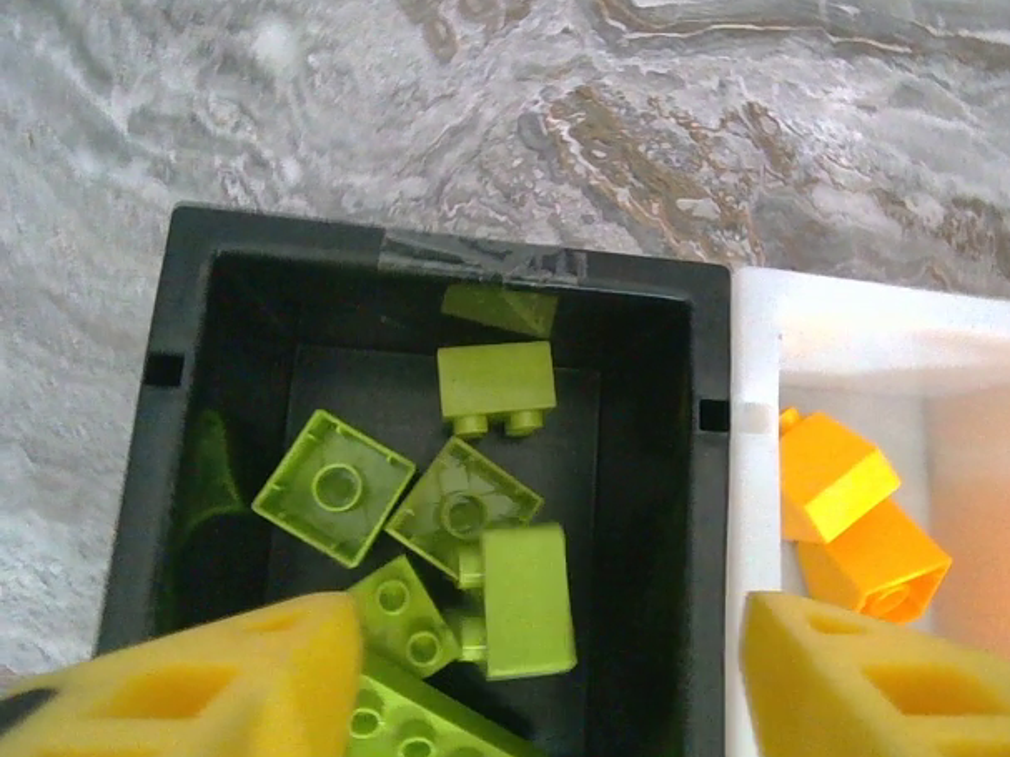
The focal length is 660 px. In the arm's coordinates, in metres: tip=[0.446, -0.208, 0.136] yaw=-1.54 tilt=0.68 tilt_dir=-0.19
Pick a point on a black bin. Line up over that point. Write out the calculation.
Black bin: pixel (450, 250)
Where the gripper would land: (496, 584)
Error right in the picture ≈ -0.016 m
Error up in the picture ≈ 0.072 m
Picture right, in the arm's axes = (cos(yaw), sin(yaw)) = (cos(-1.54), sin(-1.54)) = (0.031, -1.000)
Picture up, in the arm's axes = (-sin(yaw), cos(yaw)) = (1.000, 0.031)
Move = error right * picture right + error up * picture up = -0.016 * (0.031, -1.000) + 0.072 * (1.000, 0.031) = (0.072, 0.018) m
New position = tip + move = (0.446, -0.208) + (0.072, 0.018) = (0.518, -0.190) m
Distance to move = sqrt(0.072^2 + 0.018^2) = 0.074 m
Lined up before the move (within 0.02 m)? 0.074 >= 0.02, so no
